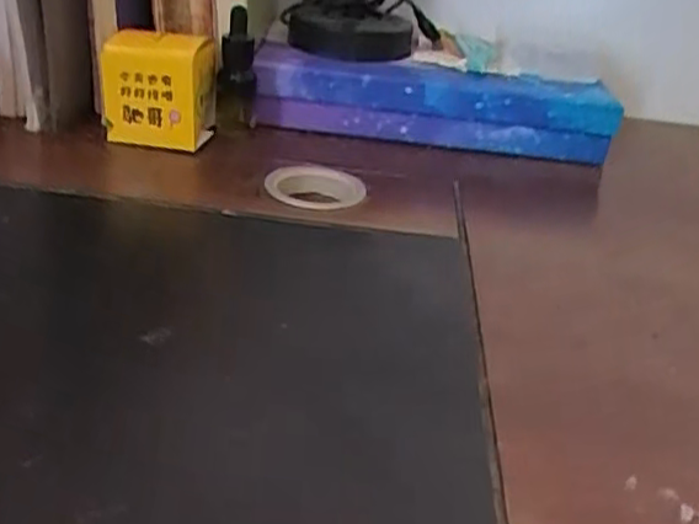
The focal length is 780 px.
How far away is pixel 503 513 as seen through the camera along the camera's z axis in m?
0.24

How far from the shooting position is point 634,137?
656 millimetres

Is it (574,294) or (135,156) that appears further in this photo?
(135,156)

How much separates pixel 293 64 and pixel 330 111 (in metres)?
0.04

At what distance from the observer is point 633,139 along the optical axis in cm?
65.6

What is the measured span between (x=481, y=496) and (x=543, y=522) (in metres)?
0.02

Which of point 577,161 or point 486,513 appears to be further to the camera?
point 577,161

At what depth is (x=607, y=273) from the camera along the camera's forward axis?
0.41 metres

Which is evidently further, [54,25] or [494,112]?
[494,112]

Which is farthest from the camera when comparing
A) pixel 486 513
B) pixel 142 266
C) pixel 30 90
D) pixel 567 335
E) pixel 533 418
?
pixel 30 90

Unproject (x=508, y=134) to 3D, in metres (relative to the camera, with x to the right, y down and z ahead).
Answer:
(0.112, -0.090, 0.545)

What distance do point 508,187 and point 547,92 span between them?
0.271 feet

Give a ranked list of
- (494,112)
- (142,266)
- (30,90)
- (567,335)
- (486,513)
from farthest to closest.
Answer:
(494,112), (30,90), (142,266), (567,335), (486,513)

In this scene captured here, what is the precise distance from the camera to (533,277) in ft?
1.26

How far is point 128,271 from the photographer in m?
0.41

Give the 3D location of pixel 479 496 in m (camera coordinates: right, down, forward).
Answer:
(0.042, 0.076, 0.251)

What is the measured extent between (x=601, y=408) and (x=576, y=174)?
275 millimetres

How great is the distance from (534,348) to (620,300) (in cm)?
7.6

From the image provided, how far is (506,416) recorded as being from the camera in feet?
0.96

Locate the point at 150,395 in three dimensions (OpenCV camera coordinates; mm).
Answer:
(-108, 73, 426)

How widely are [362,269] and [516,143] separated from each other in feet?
0.71

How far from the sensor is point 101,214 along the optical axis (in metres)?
0.41

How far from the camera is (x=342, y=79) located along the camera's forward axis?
53.4 cm
